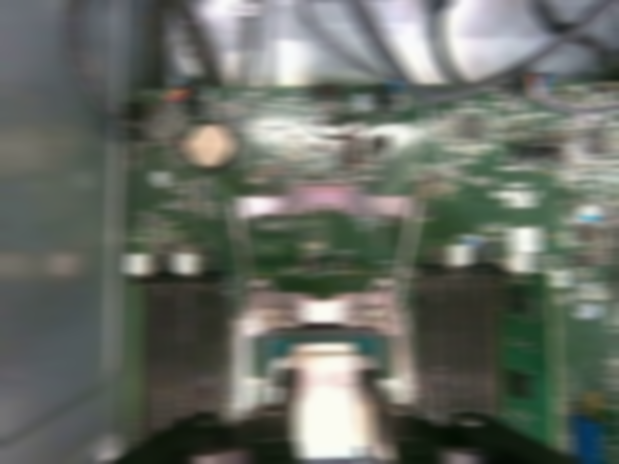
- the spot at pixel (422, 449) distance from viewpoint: 9 cm
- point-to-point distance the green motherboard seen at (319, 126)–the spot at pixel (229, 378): 12 cm
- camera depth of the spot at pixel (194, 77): 20 cm
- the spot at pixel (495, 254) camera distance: 16 cm
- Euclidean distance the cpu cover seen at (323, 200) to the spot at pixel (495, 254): 8 cm
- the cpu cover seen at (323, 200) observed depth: 18 cm
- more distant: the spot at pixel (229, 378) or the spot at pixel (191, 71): the spot at pixel (191, 71)
